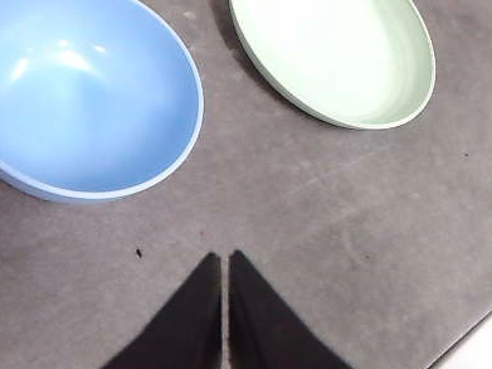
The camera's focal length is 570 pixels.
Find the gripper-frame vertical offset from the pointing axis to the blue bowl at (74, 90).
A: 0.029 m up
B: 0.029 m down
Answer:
B
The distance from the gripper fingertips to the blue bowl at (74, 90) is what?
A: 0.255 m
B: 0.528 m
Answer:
A
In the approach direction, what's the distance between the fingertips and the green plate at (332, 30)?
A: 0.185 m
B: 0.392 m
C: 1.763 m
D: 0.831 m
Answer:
B
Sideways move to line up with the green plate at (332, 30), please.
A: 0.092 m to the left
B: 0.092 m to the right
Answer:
B
